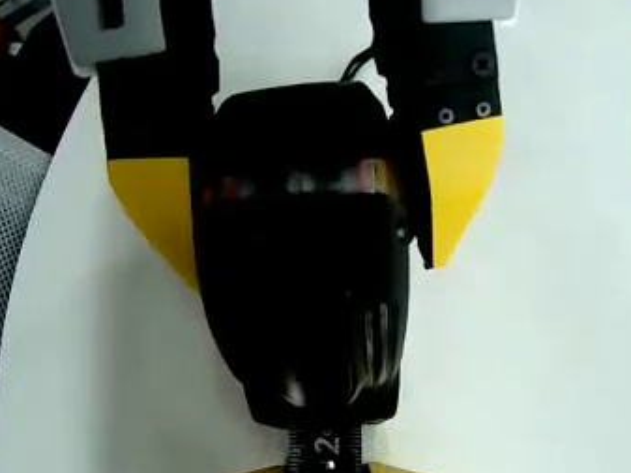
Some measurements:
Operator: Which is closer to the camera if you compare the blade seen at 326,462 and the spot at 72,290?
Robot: the blade seen at 326,462
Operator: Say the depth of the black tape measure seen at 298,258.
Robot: Depth: 7.2 centimetres.
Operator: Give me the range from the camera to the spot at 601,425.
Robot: The camera is 10.6 centimetres from the spot at 601,425.
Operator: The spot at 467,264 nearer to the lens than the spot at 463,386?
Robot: No
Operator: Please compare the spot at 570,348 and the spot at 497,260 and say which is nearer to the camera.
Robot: Closer: the spot at 570,348
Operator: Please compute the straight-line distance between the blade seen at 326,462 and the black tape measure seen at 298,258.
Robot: ~6.8 centimetres
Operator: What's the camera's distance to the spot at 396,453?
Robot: Roughly 11.5 centimetres from the viewpoint.
